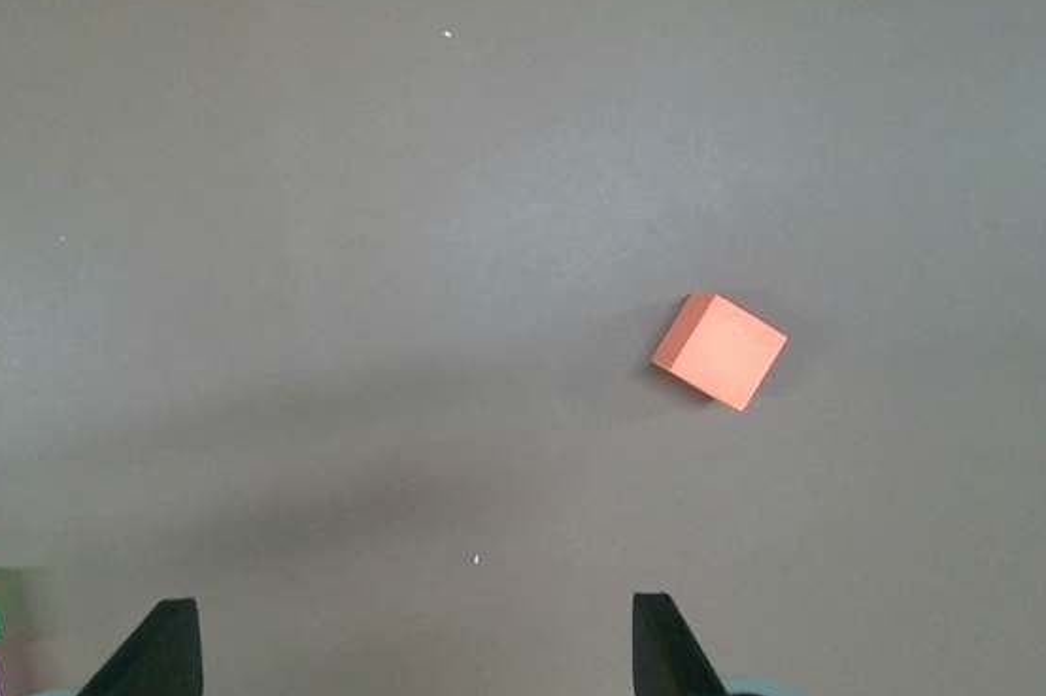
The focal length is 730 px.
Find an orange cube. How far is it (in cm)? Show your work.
Pixel: (718, 348)
Endpoints: (696, 387), (743, 309)
Size in the image = √((743 − 696)² + (387 − 309)²) = 91 px
Physical size ≈ 6.2 cm
Distance from the camera = focal length × physical size / size in the image = 730 × 6.2 / 91 = 49.7 cm
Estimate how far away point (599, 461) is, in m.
0.571
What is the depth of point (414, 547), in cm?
58.0
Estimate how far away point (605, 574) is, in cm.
57.8
